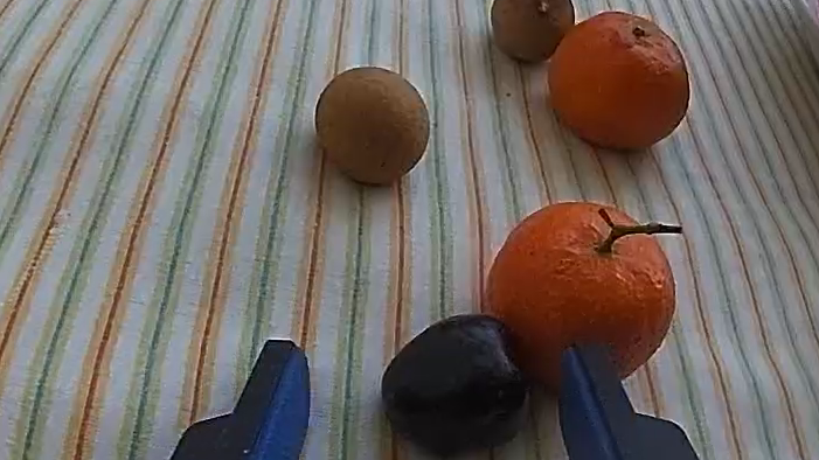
### What's the grasp width for the small tan fruit near (374, 118)?
2.6 cm

### Checking: how far is the small tan fruit near (374, 118) from my camera right now?
15.4 cm

